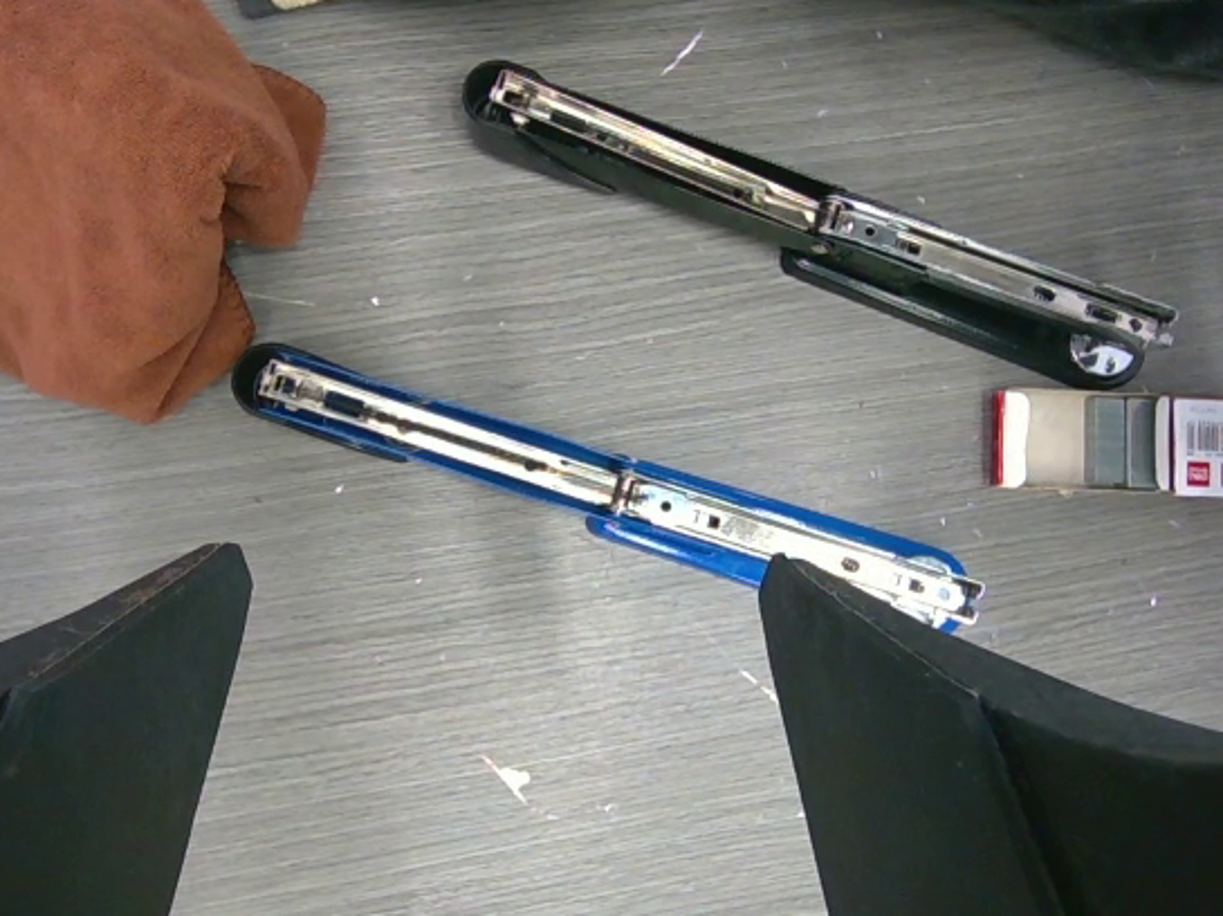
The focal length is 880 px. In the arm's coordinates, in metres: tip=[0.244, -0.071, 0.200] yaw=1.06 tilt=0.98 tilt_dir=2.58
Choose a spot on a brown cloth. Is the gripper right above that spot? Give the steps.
Brown cloth: pixel (52, 138)
Where the gripper would land: (467, 559)
Error right in the image ≈ -0.123 m
Error up in the image ≈ 0.120 m
Image right, in the arm's axes = (cos(yaw), sin(yaw)) = (cos(1.06), sin(1.06)) = (0.489, 0.872)
Image up, in the arm's axes = (-sin(yaw), cos(yaw)) = (-0.872, 0.489)
Move = error right × image right + error up × image up = -0.123 × (0.489, 0.872) + 0.120 × (-0.872, 0.489) = (-0.165, -0.049) m
Goal = tip + move = (0.244, -0.071) + (-0.165, -0.049) = (0.079, -0.120) m
Length of the move = √((-0.165)² + (-0.049)²) = 0.172 m
Lined up (within 0.02 m)? 0.172 ≥ 0.02, so no
